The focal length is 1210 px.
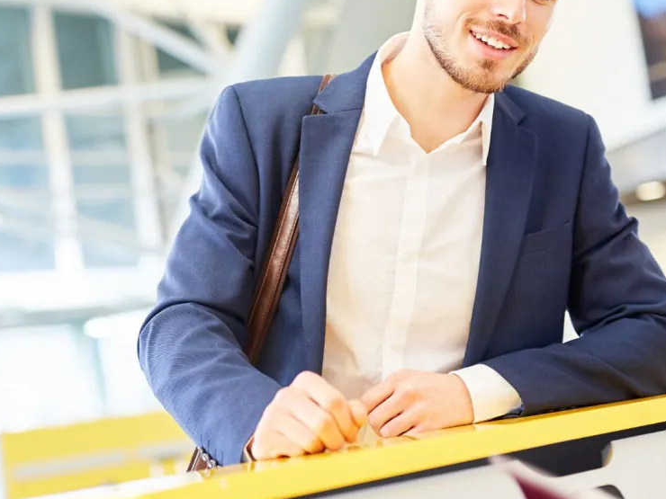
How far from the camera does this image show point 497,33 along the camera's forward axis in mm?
1810

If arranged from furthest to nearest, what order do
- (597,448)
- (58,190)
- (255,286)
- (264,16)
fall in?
(58,190), (264,16), (255,286), (597,448)

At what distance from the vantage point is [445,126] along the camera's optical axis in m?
1.99

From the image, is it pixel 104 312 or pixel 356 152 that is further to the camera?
pixel 104 312

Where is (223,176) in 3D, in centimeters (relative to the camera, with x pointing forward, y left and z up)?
(195, 18, 12)

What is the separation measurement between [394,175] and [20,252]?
1122cm

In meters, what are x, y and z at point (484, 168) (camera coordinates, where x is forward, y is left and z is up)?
(1.98, -0.24, 0.13)

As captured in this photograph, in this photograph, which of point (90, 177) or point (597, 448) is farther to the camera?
point (90, 177)

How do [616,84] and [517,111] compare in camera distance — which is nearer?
[517,111]

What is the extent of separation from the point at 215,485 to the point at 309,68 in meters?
12.6

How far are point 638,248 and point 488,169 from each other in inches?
11.5

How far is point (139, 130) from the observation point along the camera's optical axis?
45.0ft

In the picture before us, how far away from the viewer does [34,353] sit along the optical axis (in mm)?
12780

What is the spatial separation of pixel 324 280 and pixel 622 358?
1.49 ft

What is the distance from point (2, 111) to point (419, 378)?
1126 cm

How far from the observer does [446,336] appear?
194 centimetres

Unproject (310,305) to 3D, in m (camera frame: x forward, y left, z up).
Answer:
(1.88, 0.04, -0.09)

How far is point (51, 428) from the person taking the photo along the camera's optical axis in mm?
10128

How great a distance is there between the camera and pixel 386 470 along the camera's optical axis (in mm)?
1171

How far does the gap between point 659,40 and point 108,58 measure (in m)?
6.15

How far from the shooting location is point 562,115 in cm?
205

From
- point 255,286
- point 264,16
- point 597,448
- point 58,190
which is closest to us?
point 597,448

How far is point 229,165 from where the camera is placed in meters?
1.94
